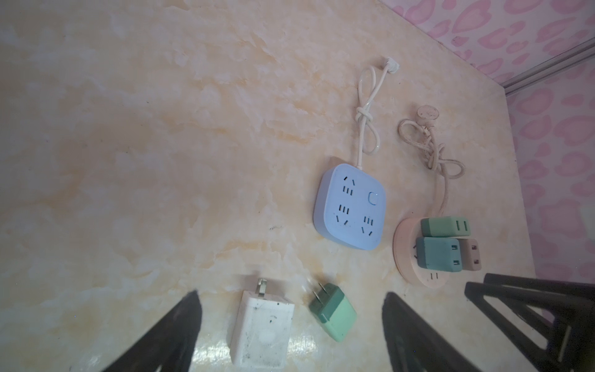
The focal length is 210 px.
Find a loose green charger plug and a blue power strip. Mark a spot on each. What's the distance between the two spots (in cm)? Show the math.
Loose green charger plug: pixel (333, 317), depth: about 24.2 cm
Blue power strip: pixel (349, 206), depth: about 27.5 cm
Offset in the image plane: about 12.1 cm
Depth offset = 27.5 - 24.2 = 3.3 cm
Distance = sqrt(offset in the image plane^2 + depth offset^2) = sqrt(12.1^2 + 3.3^2) = 12.5 cm
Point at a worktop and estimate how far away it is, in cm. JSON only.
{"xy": [161, 129], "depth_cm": 23.0}
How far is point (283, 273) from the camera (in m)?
0.255
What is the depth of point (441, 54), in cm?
51.1
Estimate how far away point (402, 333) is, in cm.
7.8
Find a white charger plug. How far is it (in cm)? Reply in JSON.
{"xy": [262, 329], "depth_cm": 20.5}
